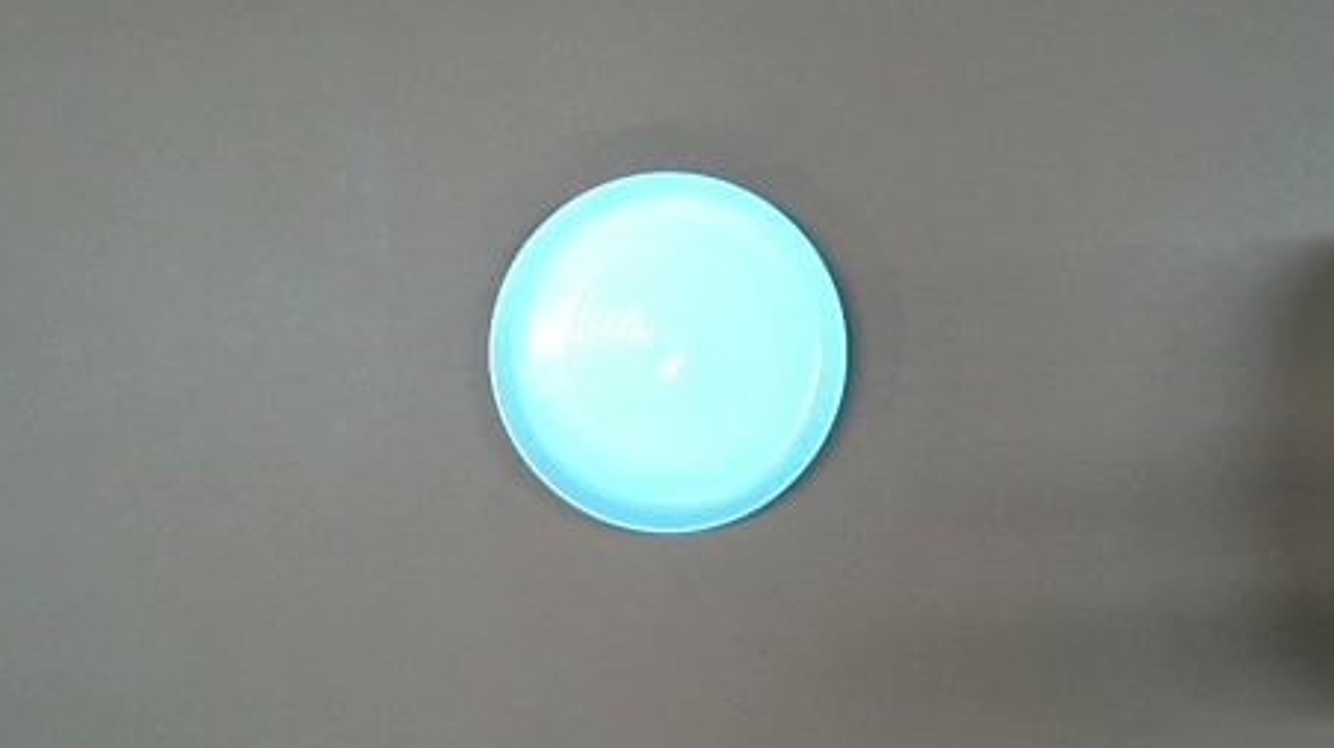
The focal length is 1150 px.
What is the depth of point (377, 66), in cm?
60.7
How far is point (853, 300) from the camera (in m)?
0.606
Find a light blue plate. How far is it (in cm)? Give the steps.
Position in the image: (669, 341)
Edges: (542, 226), (795, 479)
Apparent span = √((795 − 542)² + (479 − 226)²) = 358 px
Actual span ≈ 18.6 cm
Distance from the camera = focal length × actual span / apparent span = 1150 × 18.6 / 358 = 59.7 cm
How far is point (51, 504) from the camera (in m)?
0.632
